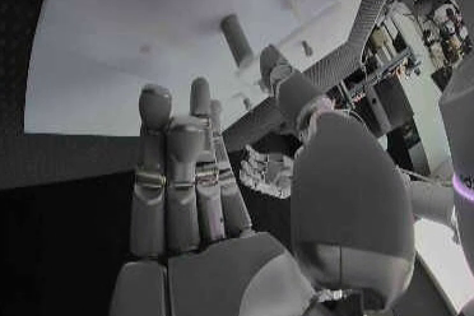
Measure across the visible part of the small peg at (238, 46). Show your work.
Actual size ≈ 4.4 cm
Opposite edges: (225, 15), (247, 66)
Apparent size = √((247 - 225)² + (66 - 15)²) = 56 px
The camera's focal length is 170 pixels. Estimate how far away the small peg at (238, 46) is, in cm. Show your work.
Depth = focal length × actual size / apparent size = 170 × 4.4 / 56 = 13.4 cm
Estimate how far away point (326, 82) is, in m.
0.585
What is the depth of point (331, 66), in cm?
45.7
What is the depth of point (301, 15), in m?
0.192
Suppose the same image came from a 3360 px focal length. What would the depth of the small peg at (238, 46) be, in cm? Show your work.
Depth = focal length × actual size / apparent size = 3360 × 4.4 / 56 = 264.0 cm
